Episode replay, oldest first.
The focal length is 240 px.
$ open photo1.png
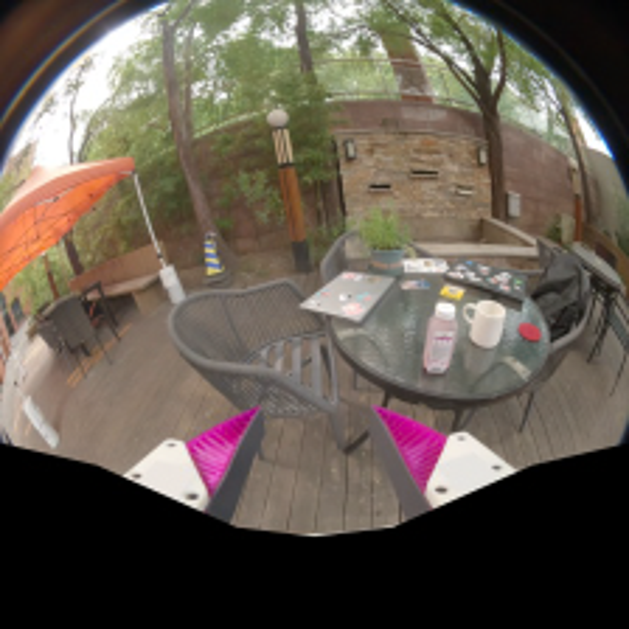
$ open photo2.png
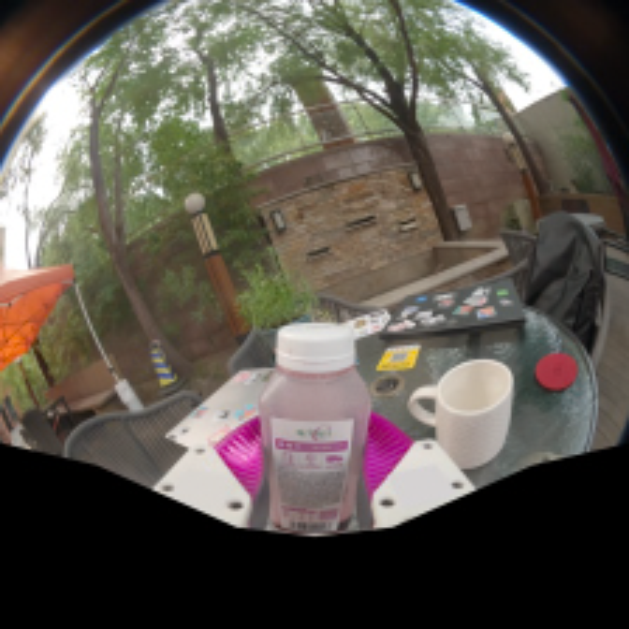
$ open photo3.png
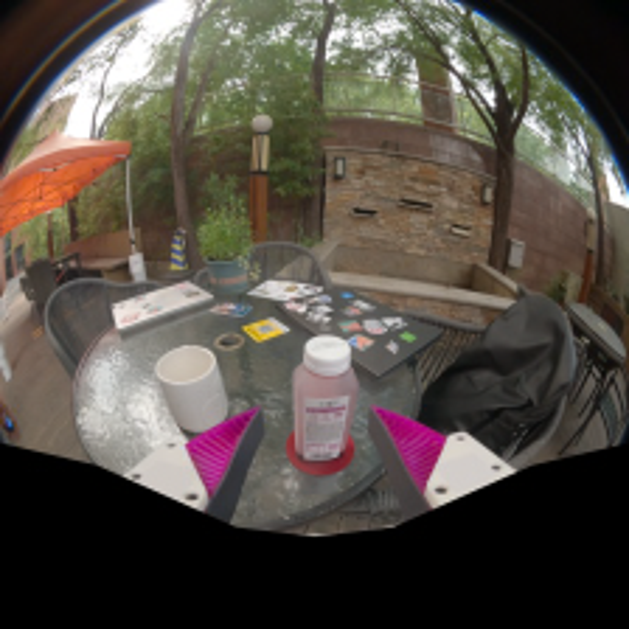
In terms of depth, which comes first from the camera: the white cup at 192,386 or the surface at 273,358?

The white cup at 192,386, by the look of it.

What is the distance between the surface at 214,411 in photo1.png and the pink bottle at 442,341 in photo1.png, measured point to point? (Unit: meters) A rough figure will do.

Best guess: 1.4 m.

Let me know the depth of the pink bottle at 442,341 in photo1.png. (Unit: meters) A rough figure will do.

That's 0.4 m.

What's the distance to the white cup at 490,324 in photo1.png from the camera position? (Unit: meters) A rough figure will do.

That's 0.5 m.

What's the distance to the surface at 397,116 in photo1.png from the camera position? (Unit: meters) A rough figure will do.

Roughly 2.6 m.

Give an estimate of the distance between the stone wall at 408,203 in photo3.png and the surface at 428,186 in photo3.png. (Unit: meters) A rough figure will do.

About 0.4 m, straight-line.

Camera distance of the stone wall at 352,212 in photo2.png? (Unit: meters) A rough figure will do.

The depth is 3.3 m.

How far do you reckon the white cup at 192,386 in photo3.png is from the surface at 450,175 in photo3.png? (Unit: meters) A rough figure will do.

About 3.8 m apart.

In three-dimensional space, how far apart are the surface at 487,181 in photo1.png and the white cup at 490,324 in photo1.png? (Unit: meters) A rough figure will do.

Straight line: 4.0 m.

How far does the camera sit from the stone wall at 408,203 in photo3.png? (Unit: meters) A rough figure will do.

About 3.0 m from the camera.

